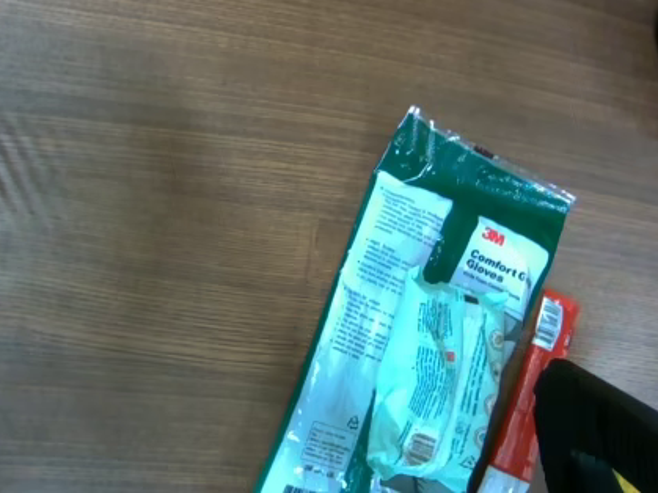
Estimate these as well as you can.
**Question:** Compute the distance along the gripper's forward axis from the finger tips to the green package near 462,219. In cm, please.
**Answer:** Close to 22.0 centimetres.

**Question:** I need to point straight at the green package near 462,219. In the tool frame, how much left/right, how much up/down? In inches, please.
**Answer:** It's 4.8 inches to the right and 3.0 inches down.

